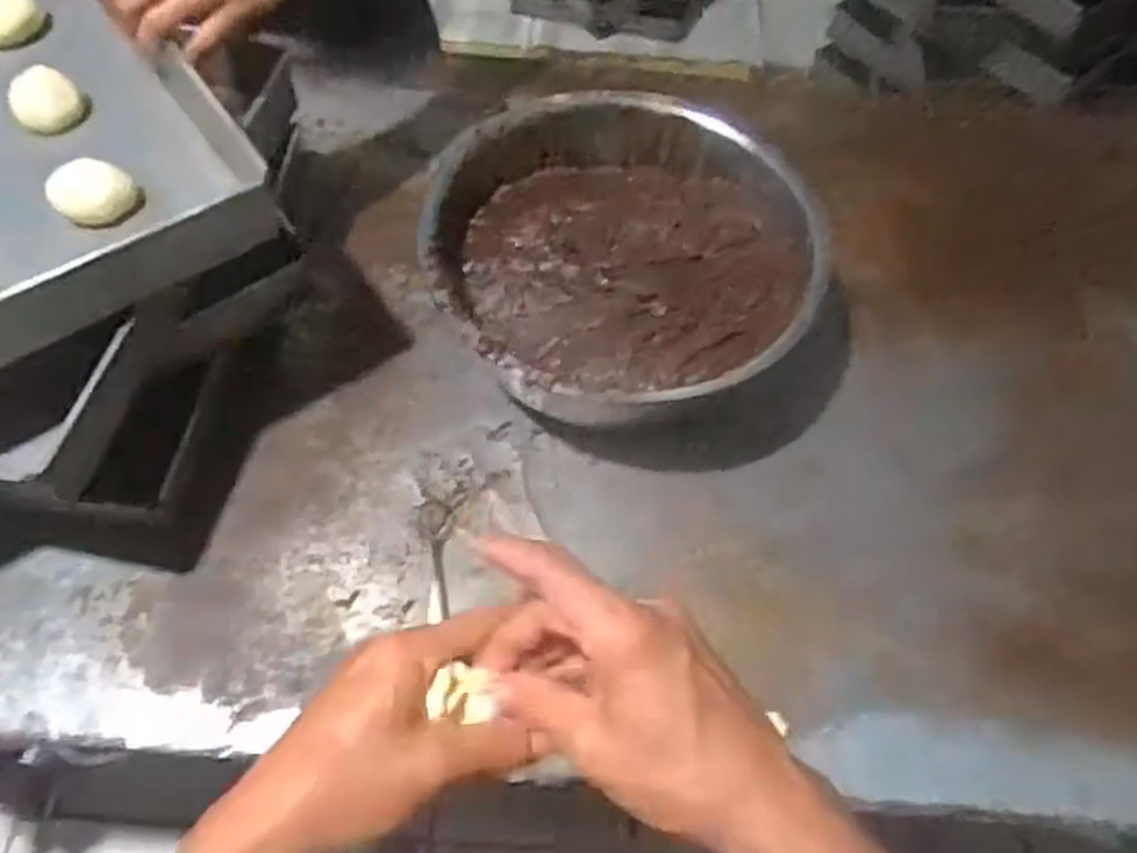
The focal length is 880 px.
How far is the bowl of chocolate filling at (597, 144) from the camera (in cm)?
82.3
